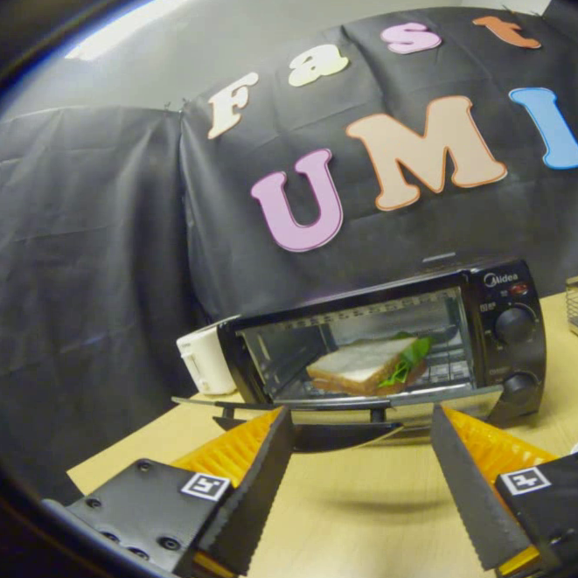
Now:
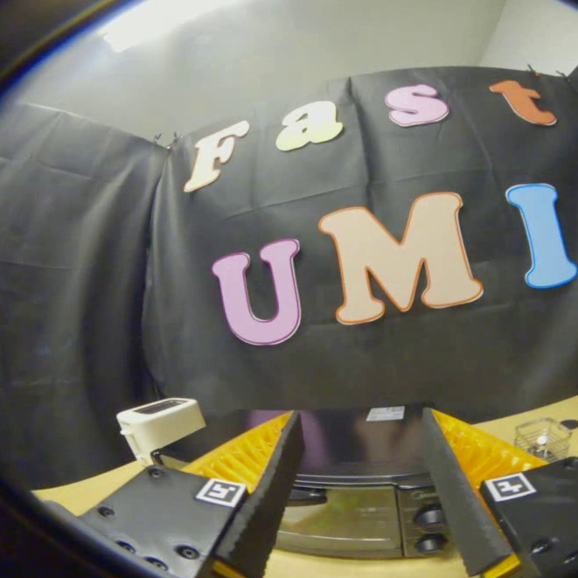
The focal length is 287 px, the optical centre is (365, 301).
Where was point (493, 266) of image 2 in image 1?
[512, 152]
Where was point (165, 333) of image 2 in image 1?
[213, 263]
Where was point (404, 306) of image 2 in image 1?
[437, 188]
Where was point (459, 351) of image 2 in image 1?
[496, 228]
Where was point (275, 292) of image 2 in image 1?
[314, 197]
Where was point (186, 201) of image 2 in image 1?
[212, 146]
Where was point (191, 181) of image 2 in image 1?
[213, 129]
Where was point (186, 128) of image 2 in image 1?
[193, 93]
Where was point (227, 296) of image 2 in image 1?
[269, 213]
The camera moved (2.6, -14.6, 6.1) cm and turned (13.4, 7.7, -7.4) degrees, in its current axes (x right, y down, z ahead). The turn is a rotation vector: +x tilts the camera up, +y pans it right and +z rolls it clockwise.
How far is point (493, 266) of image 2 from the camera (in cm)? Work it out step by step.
In image 1: (512, 152)
Lens distortion: too large to triangulate
Depth ≈ 63.0 cm
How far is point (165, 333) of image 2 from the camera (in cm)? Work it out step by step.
In image 1: (213, 263)
Lens distortion: too large to triangulate
Depth ≈ 78.7 cm
